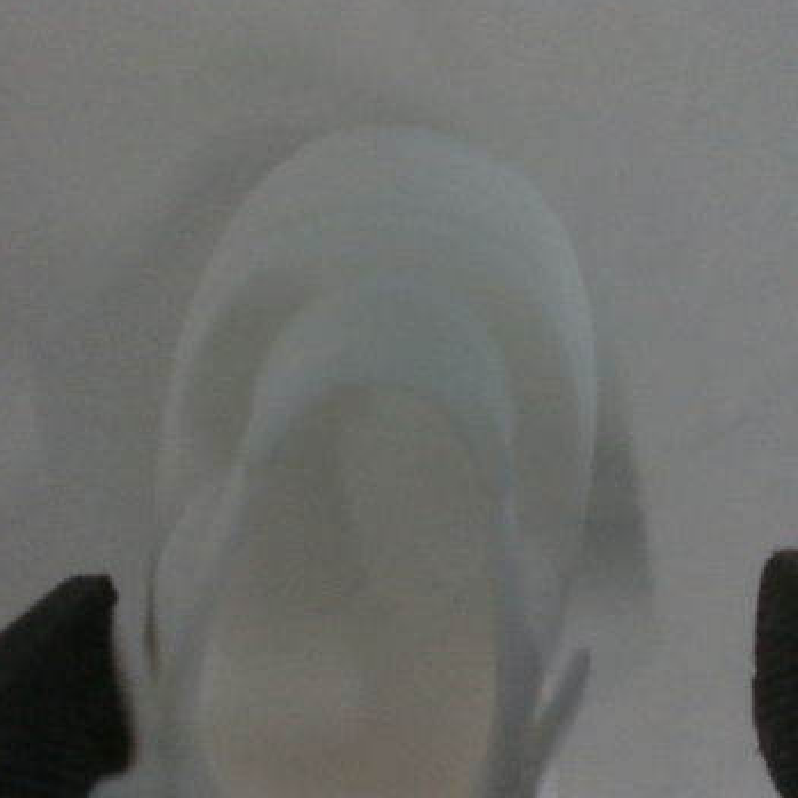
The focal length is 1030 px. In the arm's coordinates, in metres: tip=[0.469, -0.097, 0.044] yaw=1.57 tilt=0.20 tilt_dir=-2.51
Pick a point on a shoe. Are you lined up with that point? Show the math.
Shoe: pixel (378, 501)
Spot straight below the gripper: (468, 577)
Offset right in the picture ~ -0.011 m
Offset up in the picture ~ 0.011 m
Picture right, in the arm's axes = (cos(yaw), sin(yaw)) = (cos(1.57), sin(1.57)) = (0.001, 1.000)
Picture up, in the arm's axes = (-sin(yaw), cos(yaw)) = (-1.000, 0.001)
Move = offset right * picture right + offset up * picture up = -0.011 * (0.001, 1.000) + 0.011 * (-1.000, 0.001) = (-0.011, -0.011) m
New position = tip + move = (0.469, -0.097) + (-0.011, -0.011) = (0.458, -0.108) m
Distance to move = sqrt((-0.011)**2 + (-0.011)**2) = 0.016 m
Lined up (within 0.02 m)? 0.016 < 0.02, so yes
